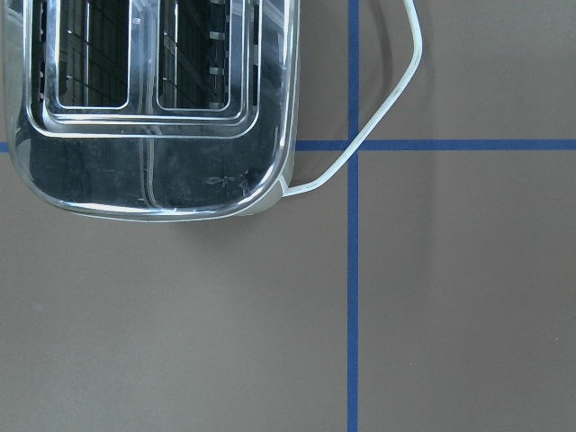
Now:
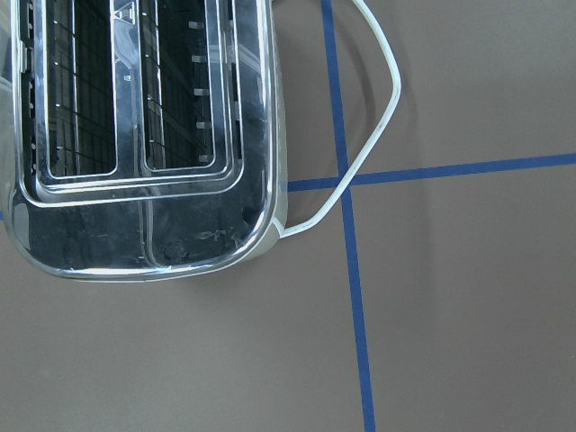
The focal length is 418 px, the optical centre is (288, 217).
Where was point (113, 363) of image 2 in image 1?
[107, 304]
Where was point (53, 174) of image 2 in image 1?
[61, 103]
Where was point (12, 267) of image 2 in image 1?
[10, 201]
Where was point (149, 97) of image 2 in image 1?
[165, 33]
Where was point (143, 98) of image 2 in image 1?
[159, 32]
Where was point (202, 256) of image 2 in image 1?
[209, 201]
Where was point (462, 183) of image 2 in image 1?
[471, 158]
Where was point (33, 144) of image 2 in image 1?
[42, 72]
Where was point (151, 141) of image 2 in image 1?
[164, 79]
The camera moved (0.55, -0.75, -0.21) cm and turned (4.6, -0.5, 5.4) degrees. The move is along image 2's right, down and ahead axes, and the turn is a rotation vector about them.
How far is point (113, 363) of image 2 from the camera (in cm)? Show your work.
Match in image 1: (107, 304)
Lens distortion: small
Without the rotation = (107, 304) rotated by (-4.6, 0.5, -5.4) degrees = (118, 356)
Shift in y = 356 - 363 = -7 px, too small to triangulate
Estimated depth ≈ 39.9 cm
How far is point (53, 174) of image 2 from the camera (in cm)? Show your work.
Match in image 1: (61, 103)
Lens distortion: small
Without the rotation = (61, 103) rotated by (-4.6, 0.5, -5.4) degrees = (61, 160)
Shift in y = 160 - 174 = -14 px
Pixels from centre = 160 - 217 = -57 px
Depth = (focal length × move down - pixels from centre × move ahead) / shift = (418 × (-0.75) - (-57) × (-0.21)) / (-14) = (-313.5 - 11.97) / (-14) = -325.47 / (-14) = 23.2 cm
